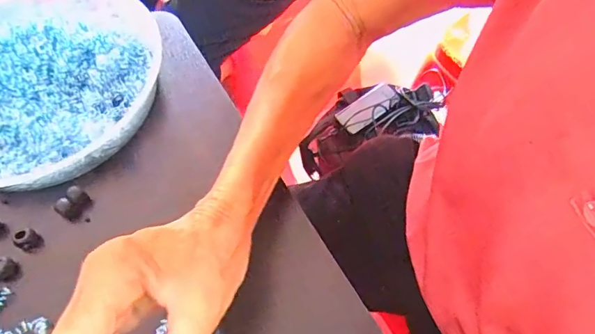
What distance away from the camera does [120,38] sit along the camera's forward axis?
421mm

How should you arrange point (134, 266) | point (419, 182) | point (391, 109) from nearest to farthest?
point (134, 266) → point (419, 182) → point (391, 109)

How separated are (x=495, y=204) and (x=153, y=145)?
0.287 metres

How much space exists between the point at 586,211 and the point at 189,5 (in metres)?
0.715

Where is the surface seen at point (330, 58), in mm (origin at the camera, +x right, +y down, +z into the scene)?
(26, -85, 352)

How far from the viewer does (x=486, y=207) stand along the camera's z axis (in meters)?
0.318

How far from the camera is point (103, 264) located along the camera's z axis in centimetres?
22.2

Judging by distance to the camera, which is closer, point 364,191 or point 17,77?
point 17,77

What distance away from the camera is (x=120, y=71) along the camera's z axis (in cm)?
40.4

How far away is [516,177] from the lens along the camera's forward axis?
283mm

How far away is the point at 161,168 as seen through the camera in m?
0.410

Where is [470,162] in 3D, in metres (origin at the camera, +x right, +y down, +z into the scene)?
(0.128, -0.003, 0.331)

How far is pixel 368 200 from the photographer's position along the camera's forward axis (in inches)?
21.07

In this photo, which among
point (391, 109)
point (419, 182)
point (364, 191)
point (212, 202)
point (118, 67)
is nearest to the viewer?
point (212, 202)

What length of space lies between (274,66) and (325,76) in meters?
0.043

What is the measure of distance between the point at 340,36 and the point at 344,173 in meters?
0.209

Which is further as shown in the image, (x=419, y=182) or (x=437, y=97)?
(x=437, y=97)

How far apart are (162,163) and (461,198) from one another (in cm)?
26.0

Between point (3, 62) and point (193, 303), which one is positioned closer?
point (193, 303)

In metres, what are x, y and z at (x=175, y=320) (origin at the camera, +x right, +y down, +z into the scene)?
(-0.061, 0.076, 0.223)

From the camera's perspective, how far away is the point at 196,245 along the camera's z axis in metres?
0.240

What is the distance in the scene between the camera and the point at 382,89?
840 mm

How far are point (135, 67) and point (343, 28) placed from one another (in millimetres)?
193
